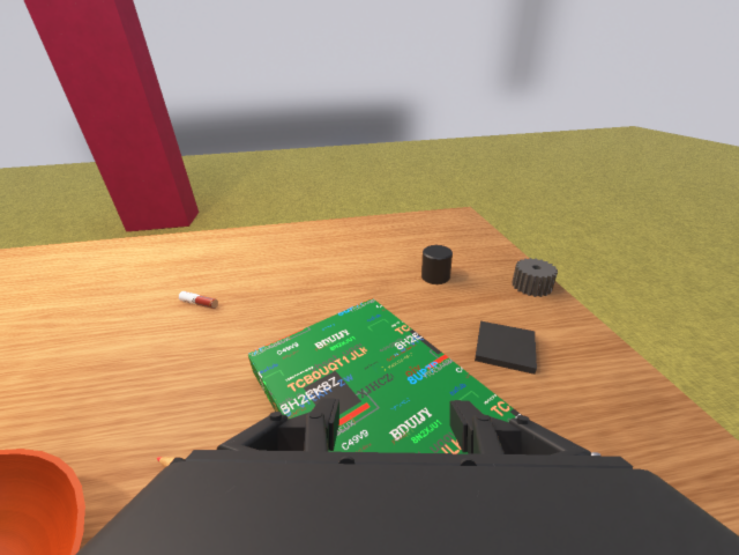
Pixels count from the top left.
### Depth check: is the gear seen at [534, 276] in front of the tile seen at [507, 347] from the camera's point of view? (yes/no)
no

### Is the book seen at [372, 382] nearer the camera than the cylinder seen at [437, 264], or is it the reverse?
Should be the book.

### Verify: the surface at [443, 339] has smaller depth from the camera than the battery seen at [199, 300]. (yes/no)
yes

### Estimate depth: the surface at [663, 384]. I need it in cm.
Estimated at 26.1 cm.

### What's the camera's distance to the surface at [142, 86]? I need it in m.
Looks like 1.901 m.

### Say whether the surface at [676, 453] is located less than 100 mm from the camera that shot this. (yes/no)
no

